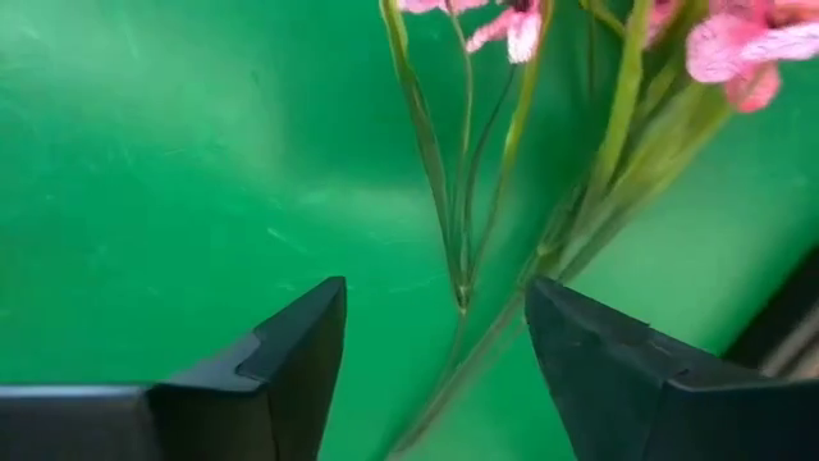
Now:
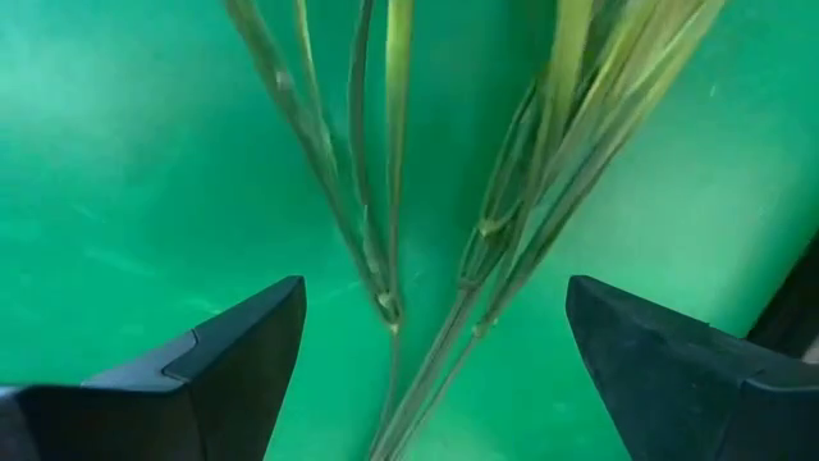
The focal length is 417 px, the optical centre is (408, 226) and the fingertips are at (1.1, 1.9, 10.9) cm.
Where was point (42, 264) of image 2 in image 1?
[239, 233]
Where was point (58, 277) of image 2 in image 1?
[246, 243]
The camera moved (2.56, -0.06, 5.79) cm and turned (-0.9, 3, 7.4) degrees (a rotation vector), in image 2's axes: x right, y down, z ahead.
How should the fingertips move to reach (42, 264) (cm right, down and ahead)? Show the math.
In image 1: (239, 233)
Lens distortion: small
Corrected for the turn = (239, 233) rotated by (0.9, -3, -7.4) degrees = (215, 250)
Shift in x = 215 - 42 = 173 px
Pixels from centre = 215 - 408 = -193 px
Depth = (focal length · move right - pixels from centre · move ahead) / shift = (417 · 2.56 - (-193) · 5.79) / 173 = (1067.52 - (-1117.47)) / 173 = 2184.99 / 173 = 12.6 cm
Right of the camera ≈ -11.2 cm
Down from the camera ≈ 1.2 cm
From the fingertips = (right, down, depth) - fingertips = (-11.2, 1.2, 12.6) - (1.1, 1.9, 10.9) = (-12.3, -0.7, 1.7) cm
Would closing now pinch that exact spot? no
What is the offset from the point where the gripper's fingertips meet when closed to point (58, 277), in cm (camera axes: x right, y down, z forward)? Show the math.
In image 1: (246, 243)
Lens distortion: small
Corrected for the turn = (246, 243) rotated by (0.9, -3, -7.4) degrees = (224, 259)
Shift in x = 224 - 58 = 166 px
Pixels from centre = 224 - 408 = -184 px
Depth = (focal length · move right - pixels from centre · move ahead) / shift = (417 · 2.56 - (-184) · 5.79) / 166 = (1067.52 - (-1065.36)) / 166 = 2132.88 / 166 = 12.8 cm
Right of the camera ≈ -10.9 cm
Down from the camera ≈ 1.6 cm
From the fingertips = (right, down, depth) - fingertips = (-10.9, 1.6, 12.8) - (1.1, 1.9, 10.9) = (-12.0, -0.3, 1.9) cm
Would closing now pinch that exact spot? no
